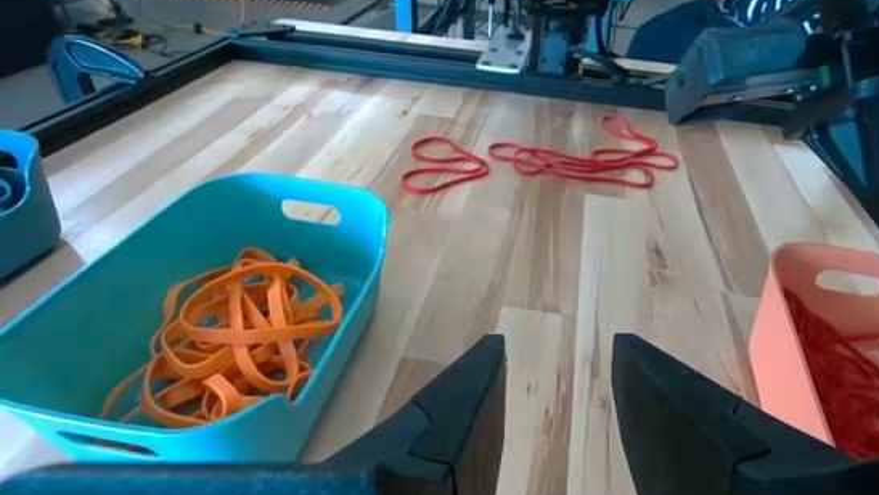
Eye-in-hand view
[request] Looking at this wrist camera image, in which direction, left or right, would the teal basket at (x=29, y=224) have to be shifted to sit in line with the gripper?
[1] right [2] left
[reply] [1] right
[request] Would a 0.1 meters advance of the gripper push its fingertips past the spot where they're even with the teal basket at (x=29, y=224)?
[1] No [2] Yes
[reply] [1] No
